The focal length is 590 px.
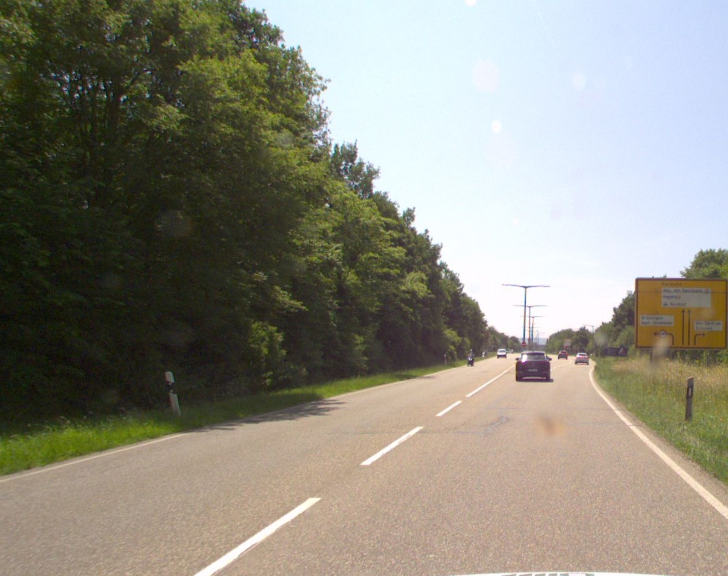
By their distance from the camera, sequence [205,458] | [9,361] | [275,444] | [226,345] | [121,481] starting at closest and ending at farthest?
[121,481]
[205,458]
[275,444]
[9,361]
[226,345]

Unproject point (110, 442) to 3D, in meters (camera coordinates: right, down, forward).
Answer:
(-3.89, 2.56, 11.08)

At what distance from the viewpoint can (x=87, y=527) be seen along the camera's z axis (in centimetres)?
608

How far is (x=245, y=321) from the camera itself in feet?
78.1

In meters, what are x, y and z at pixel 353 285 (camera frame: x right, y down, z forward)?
(-0.23, -0.05, 37.25)

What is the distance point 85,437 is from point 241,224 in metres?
11.0

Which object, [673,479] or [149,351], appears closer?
[673,479]

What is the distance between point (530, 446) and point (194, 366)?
1924 cm

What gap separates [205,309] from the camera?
69.3ft

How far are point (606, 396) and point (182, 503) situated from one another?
15331mm

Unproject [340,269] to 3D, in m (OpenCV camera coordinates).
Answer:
(-0.90, -1.00, 36.15)

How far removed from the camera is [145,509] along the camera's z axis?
6.62 meters

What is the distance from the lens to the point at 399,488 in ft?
21.5

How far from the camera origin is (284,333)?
28793mm

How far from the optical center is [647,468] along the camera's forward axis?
22.4 feet

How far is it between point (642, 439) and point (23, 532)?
801cm

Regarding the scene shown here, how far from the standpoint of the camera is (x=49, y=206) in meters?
16.6

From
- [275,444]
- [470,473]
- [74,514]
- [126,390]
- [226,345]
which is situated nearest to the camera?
[74,514]

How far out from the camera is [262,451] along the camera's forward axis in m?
9.87

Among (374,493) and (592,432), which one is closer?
(374,493)

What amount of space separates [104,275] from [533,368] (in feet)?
58.3

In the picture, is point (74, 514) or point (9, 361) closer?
point (74, 514)

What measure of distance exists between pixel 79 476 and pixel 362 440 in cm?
385
